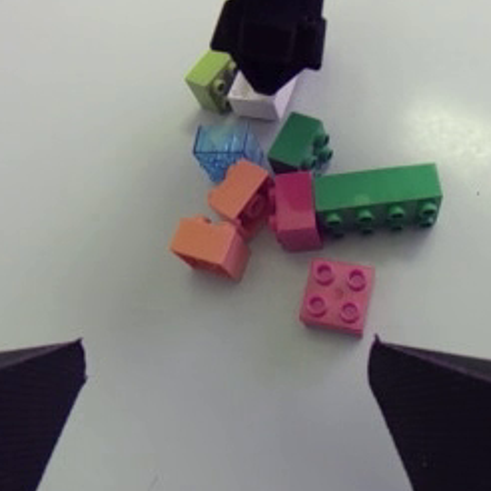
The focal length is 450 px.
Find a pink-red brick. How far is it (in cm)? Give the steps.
Pixel: (338, 296)
Edge pixels: (329, 331), (343, 262)
Span in the image = sqrt((343 - 329)^2 + (331 - 262)^2) = 70 px
True span: about 3.4 cm
Distance from the camera = focal length * true span / span in the image = 450 * 3.4 / 70 = 21.9 cm
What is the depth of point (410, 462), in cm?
8.9
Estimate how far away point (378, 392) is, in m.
0.109
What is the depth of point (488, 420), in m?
0.063
